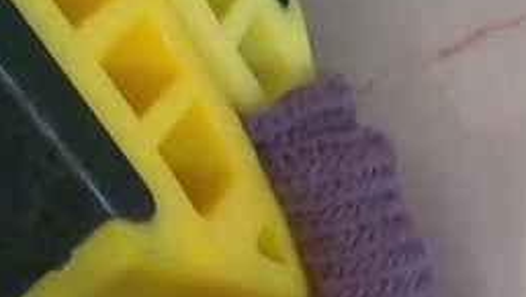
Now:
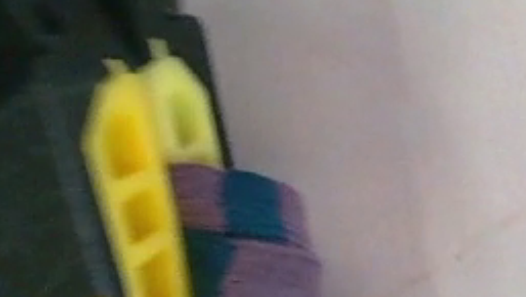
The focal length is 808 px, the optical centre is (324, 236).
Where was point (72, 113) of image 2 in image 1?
moved
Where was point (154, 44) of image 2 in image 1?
moved
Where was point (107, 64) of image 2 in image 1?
moved
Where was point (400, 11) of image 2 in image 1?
out of view
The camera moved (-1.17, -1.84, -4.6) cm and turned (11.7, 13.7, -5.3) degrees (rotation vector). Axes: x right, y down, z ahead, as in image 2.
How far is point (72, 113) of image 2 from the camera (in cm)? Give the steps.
Same point in image 1: it moved, so can't triangulate
Depth: about 11.5 cm
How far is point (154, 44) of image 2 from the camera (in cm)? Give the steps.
Same point in image 1: it moved, so can't triangulate
Depth: about 13.7 cm
